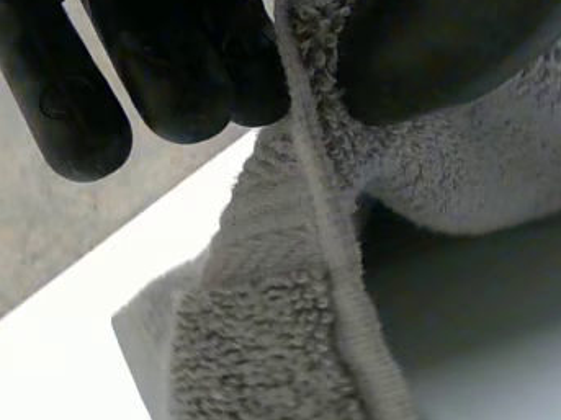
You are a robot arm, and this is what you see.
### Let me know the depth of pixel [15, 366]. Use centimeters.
52.5

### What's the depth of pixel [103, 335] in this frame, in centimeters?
49.5

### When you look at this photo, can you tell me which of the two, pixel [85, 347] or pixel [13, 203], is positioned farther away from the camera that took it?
pixel [13, 203]

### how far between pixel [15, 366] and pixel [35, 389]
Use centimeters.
5.8

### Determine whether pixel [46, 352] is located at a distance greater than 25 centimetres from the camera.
yes

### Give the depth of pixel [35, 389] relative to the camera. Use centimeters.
47.9

